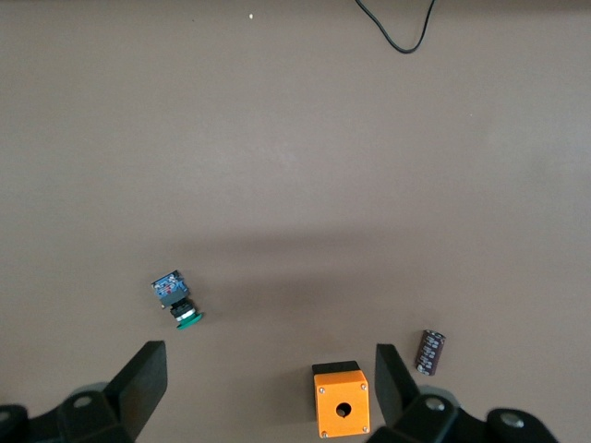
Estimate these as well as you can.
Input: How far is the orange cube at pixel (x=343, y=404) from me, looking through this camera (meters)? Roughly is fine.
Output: The depth is 0.51 meters.
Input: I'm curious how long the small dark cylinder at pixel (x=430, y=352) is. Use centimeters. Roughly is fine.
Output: 7 centimeters, roughly.
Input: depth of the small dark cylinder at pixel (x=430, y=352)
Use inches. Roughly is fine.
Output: I'd estimate 21 inches.
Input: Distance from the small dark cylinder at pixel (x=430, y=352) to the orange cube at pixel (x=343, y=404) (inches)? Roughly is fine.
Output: They're about 6 inches apart.
